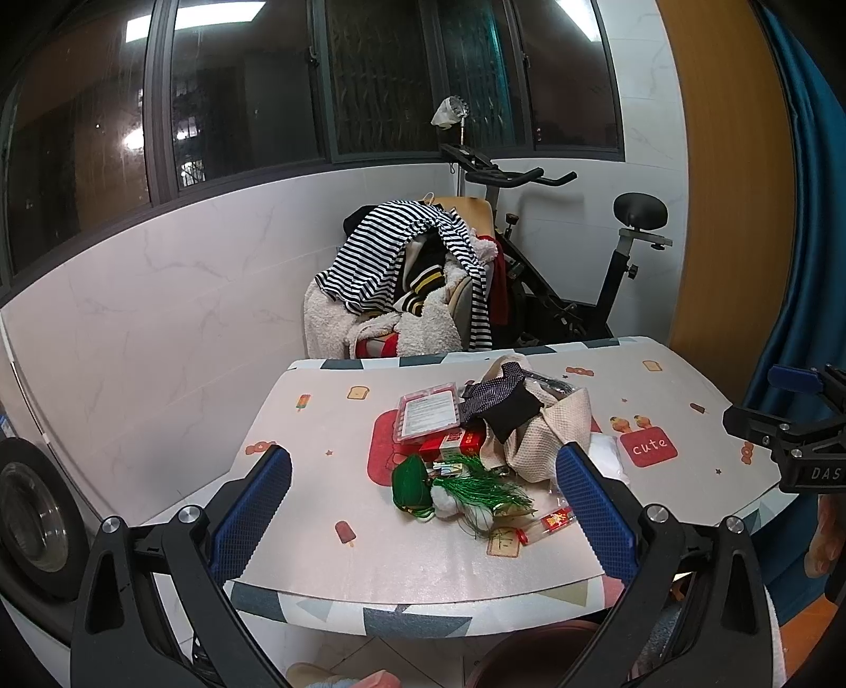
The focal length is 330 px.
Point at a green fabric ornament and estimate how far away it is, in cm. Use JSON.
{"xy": [412, 498], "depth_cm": 37.7}
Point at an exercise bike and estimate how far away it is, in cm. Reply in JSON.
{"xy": [535, 326], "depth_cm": 130.8}
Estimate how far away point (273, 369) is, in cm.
116.1
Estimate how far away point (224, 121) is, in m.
0.848
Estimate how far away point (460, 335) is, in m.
0.900
